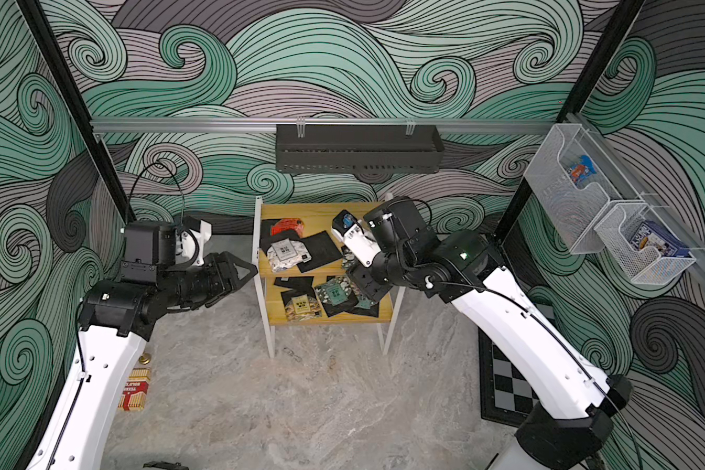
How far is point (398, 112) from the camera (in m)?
0.969
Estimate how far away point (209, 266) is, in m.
0.594
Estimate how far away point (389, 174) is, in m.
1.120
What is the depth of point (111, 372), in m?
0.421
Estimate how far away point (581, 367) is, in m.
0.426
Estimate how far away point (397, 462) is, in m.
0.805
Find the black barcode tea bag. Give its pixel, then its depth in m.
(299, 288), 0.901 m
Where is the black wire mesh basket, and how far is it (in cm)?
(306, 148), 97.1 cm
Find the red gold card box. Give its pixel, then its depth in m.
(134, 387), 0.890 m
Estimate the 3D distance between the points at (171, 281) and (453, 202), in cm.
94.7
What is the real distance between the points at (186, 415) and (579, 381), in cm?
75.6
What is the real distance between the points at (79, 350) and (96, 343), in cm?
1.7
